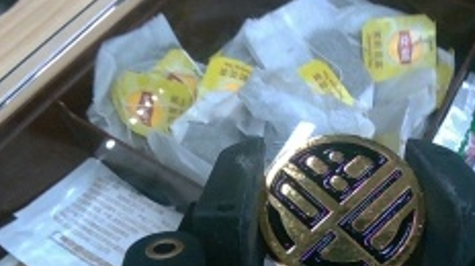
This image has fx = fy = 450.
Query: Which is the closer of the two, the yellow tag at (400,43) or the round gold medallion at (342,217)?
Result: The round gold medallion
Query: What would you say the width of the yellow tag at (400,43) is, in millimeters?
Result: ~32 mm
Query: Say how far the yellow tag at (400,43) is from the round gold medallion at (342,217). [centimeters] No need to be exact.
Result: ~13 cm
